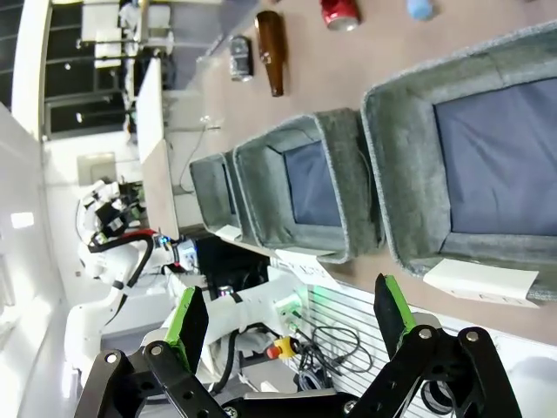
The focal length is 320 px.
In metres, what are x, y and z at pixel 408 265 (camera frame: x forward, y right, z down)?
(0.360, 0.157, 0.060)

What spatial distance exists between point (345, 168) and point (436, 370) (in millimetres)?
349

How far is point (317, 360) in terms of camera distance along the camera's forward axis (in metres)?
0.941

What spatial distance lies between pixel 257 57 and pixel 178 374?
0.758 m

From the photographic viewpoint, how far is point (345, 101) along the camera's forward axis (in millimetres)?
496

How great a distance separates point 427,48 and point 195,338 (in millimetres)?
418

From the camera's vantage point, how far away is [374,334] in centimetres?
72.0

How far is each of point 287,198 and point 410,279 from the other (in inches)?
12.62

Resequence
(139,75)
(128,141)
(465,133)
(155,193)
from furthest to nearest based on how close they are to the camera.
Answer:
1. (128,141)
2. (139,75)
3. (155,193)
4. (465,133)

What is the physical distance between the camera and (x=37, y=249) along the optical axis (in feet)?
12.100

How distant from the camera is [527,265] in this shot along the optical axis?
267mm

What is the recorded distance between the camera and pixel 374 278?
509 mm

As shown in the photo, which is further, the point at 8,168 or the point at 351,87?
the point at 8,168

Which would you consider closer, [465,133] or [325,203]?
[465,133]

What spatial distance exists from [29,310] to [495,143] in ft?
13.856

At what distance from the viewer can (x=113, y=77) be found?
5.118 metres

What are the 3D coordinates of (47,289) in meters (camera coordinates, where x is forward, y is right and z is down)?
(3.698, -3.389, 1.081)

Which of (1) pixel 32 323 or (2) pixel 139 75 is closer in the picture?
(1) pixel 32 323

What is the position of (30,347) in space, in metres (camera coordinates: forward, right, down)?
(2.492, -2.725, 1.438)

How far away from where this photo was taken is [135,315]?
4.699 meters

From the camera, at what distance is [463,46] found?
30.0 centimetres

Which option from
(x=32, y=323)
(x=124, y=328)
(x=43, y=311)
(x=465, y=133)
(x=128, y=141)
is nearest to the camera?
(x=465, y=133)

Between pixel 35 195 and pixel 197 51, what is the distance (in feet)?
11.086
